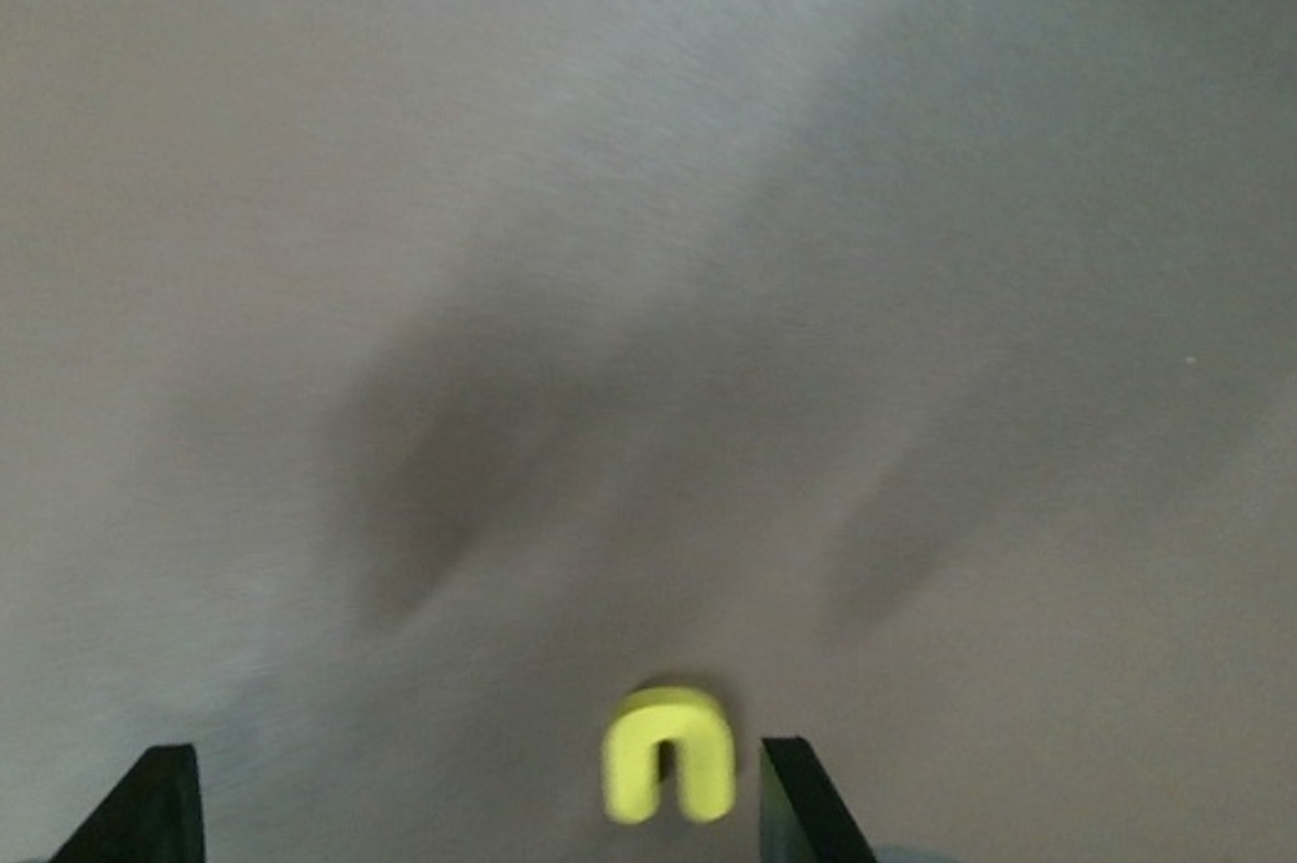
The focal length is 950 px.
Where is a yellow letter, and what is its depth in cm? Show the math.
Location: (682, 717)
Endpoints: (604, 755), (734, 755)
Size in the image = 734 − 604 = 130 px
Physical size ≈ 2.5 cm
Depth = focal length × physical size / size in the image = 950 × 2.5 / 130 = 18.3 cm
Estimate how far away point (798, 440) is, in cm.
18.2
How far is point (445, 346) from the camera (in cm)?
18.3
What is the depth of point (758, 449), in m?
0.182
